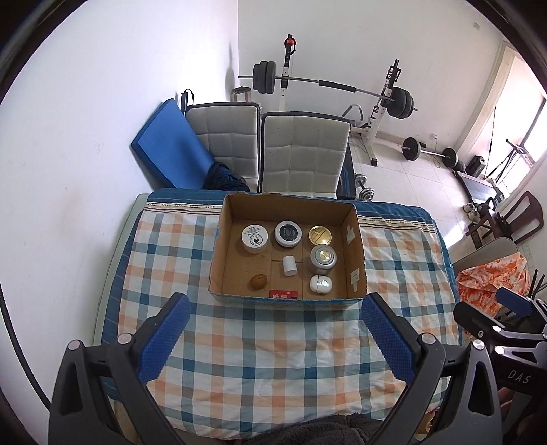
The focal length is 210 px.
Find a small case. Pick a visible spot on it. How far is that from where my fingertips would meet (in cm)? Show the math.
Where the fingertips would meet: pixel (274, 286), depth: about 13.1 cm
Small case: pixel (321, 283), depth: about 49.2 cm
Ahead = object depth - fingertip depth = 49.2 - 13.1 = 36.1 cm
Right of the fingertips: about 11.3 cm
Down from the fingertips: about 9.1 cm
Total distance = sqrt(ahead^2 + right^2 + down^2) = sqrt(36.1^2 + 11.3^2 + 9.1^2) = 38.9 cm
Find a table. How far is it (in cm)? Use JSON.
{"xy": [274, 345], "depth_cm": 43.1}
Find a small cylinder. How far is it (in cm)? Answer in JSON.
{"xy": [289, 266], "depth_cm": 51.5}
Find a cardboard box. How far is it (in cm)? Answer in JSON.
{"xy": [356, 255], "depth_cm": 48.7}
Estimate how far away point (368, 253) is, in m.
0.571
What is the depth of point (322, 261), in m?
0.489
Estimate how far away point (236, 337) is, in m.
0.438
